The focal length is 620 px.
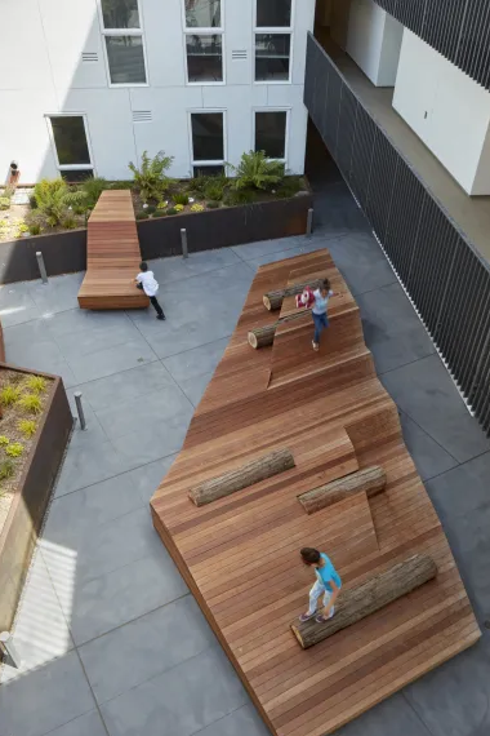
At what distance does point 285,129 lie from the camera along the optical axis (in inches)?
671

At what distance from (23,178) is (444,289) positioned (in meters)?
13.0

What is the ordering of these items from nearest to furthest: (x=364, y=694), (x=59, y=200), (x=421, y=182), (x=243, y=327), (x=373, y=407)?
(x=364, y=694), (x=421, y=182), (x=373, y=407), (x=243, y=327), (x=59, y=200)

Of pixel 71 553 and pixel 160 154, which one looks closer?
pixel 71 553

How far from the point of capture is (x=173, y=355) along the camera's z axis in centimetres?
1244

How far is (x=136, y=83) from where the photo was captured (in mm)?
15832

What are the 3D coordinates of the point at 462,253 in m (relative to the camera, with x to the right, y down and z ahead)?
(2.57, -1.35, 7.38)

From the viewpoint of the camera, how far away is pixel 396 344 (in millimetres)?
12747

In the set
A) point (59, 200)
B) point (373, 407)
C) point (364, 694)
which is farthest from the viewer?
point (59, 200)

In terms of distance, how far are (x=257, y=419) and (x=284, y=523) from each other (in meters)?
2.14

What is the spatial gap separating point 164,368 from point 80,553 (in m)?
4.28

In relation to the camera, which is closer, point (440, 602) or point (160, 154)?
point (440, 602)

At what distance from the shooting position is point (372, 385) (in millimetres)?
11037

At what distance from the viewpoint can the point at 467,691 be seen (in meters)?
7.33

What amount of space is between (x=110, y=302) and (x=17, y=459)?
16.2ft

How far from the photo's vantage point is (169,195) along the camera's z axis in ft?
54.3

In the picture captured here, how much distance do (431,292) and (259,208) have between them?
26.9ft

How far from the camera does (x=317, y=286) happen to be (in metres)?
13.2

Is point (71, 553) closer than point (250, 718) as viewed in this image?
No

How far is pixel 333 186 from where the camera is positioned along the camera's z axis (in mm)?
18439

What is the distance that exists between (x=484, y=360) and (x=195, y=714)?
5.32 metres

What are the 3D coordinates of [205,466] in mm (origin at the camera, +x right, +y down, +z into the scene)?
(-602, 1513, 9436)

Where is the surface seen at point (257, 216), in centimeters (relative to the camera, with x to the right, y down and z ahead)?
(31, -382, 1580)
